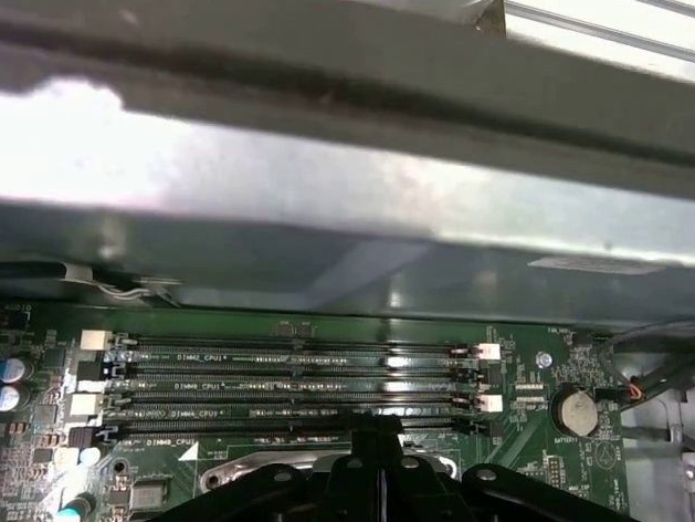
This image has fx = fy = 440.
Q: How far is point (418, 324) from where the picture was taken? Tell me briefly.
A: Estimated at 191 mm.
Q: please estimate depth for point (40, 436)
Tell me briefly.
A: 149 mm from the camera.
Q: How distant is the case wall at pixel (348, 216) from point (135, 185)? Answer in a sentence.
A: It comes to 15 mm.
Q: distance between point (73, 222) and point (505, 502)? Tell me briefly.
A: Best guess: 107 mm.
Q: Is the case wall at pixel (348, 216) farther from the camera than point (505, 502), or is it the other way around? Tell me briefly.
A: Looks like point (505, 502).
